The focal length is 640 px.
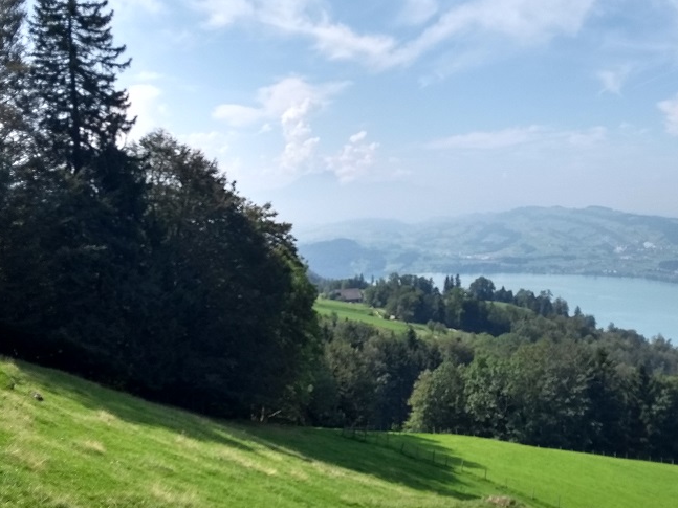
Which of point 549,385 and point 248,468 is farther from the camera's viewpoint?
point 549,385

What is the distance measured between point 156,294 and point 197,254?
377 centimetres

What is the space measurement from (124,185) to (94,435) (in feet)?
70.3

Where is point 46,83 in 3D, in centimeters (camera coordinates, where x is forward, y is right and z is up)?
(3478, -1523, 904)

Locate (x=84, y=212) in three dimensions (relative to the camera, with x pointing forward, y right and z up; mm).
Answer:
(33401, -12595, 2183)

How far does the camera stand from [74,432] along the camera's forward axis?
16402 mm

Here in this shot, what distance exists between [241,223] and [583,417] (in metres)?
57.1

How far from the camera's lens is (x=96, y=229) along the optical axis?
34025mm

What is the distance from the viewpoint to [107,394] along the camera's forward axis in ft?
89.0

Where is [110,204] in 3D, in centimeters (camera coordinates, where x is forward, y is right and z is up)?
(3444, -1170, 263)

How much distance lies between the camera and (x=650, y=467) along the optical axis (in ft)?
180

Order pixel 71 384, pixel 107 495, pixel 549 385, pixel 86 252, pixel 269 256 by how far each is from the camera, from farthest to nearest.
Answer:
pixel 549 385, pixel 269 256, pixel 86 252, pixel 71 384, pixel 107 495

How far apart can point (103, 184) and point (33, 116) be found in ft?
15.9

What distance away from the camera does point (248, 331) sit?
38235 millimetres

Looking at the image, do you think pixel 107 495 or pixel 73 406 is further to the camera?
pixel 73 406

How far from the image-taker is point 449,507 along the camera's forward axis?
2162cm

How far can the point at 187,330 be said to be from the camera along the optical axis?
37732 millimetres

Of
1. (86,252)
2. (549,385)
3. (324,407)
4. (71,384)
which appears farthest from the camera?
(549,385)

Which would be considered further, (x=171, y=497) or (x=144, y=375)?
(x=144, y=375)

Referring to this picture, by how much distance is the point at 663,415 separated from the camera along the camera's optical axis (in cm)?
7689

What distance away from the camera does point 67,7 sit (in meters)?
34.8

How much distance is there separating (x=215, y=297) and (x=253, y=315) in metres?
2.40

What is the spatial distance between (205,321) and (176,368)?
301cm
